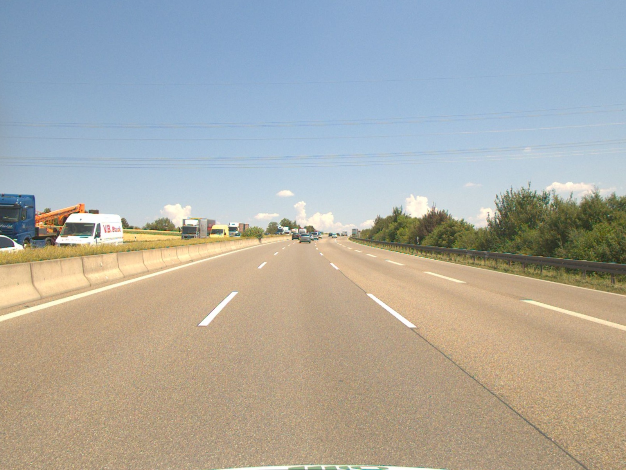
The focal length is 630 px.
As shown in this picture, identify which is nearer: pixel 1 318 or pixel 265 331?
pixel 265 331

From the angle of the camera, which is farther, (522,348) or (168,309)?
(168,309)

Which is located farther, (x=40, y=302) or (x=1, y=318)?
(x=40, y=302)

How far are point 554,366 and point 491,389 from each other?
5.47 feet

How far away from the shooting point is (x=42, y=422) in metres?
5.11

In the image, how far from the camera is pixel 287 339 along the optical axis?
9342mm

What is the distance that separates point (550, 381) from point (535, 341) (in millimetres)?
2682

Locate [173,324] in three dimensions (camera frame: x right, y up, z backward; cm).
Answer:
(-240, -146, -1083)

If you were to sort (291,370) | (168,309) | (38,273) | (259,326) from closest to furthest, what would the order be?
1. (291,370)
2. (259,326)
3. (168,309)
4. (38,273)

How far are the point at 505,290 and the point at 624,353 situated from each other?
10.2 m

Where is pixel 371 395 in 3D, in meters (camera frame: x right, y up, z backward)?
(0.57, -1.50, -6.22)

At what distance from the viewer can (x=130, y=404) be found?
5664 mm

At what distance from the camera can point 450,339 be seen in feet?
31.4

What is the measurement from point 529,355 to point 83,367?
5620 millimetres

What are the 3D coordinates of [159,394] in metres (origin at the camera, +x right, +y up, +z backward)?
(-1.48, -1.46, -6.08)

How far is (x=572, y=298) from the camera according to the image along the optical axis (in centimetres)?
1652

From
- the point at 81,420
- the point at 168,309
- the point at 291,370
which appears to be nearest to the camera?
the point at 81,420

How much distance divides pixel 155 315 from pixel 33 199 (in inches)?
1427

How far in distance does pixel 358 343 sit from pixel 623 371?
340 cm

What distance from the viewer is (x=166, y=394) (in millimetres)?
6038

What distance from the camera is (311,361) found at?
25.6 ft

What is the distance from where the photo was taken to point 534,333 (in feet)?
34.1

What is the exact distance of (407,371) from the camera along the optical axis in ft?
23.9
